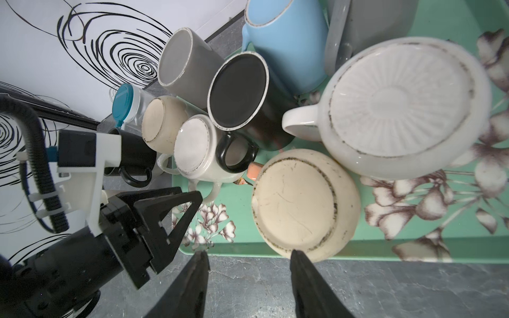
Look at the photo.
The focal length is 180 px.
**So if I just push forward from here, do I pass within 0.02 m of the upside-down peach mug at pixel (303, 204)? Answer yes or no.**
No

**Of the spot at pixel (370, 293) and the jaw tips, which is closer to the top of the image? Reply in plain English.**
The jaw tips are closer to the top edge than the spot at pixel (370, 293).

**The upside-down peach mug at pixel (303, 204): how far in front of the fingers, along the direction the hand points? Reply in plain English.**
The forward distance from the fingertips along the gripper's axis to the upside-down peach mug at pixel (303, 204) is 4.0 cm.

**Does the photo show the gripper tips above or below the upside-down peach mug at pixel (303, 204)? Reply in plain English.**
The gripper tips appear below the upside-down peach mug at pixel (303, 204) in the photo.

